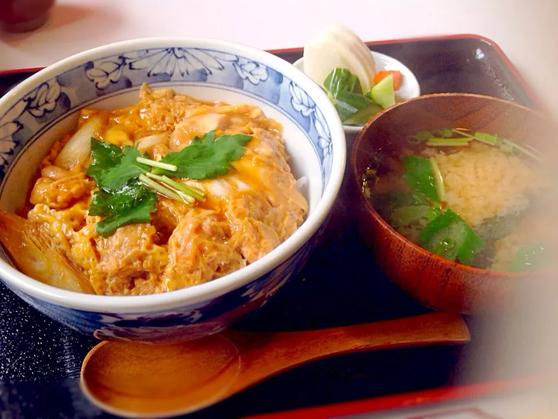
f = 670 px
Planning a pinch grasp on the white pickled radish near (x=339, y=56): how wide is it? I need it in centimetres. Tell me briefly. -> 5 cm wide.
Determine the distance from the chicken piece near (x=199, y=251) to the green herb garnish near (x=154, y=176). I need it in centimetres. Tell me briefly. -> Best guess: 5 cm.
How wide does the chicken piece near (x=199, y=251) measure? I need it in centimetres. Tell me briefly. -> About 4 cm.
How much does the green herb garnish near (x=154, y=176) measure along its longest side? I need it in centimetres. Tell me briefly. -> Roughly 8 cm at its longest.
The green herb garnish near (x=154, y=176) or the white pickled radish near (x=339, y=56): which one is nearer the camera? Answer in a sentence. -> That would be the green herb garnish.
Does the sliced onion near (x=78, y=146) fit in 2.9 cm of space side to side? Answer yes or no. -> yes
